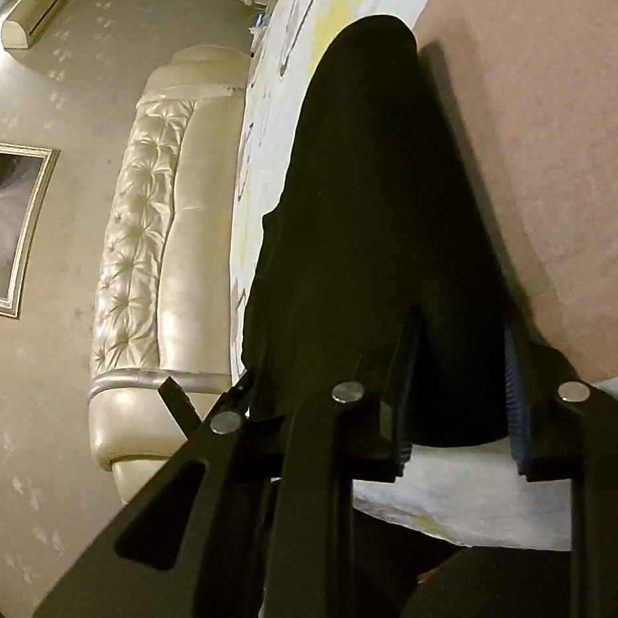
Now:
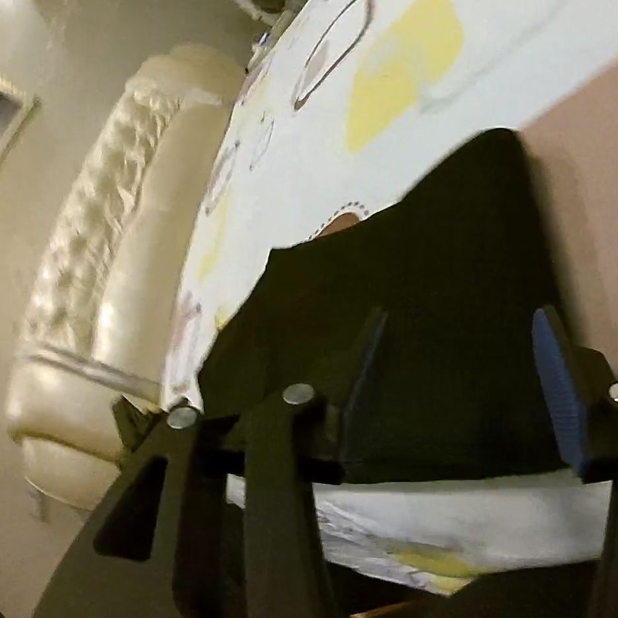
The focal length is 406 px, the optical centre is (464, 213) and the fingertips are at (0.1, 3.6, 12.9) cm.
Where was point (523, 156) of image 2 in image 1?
[419, 48]
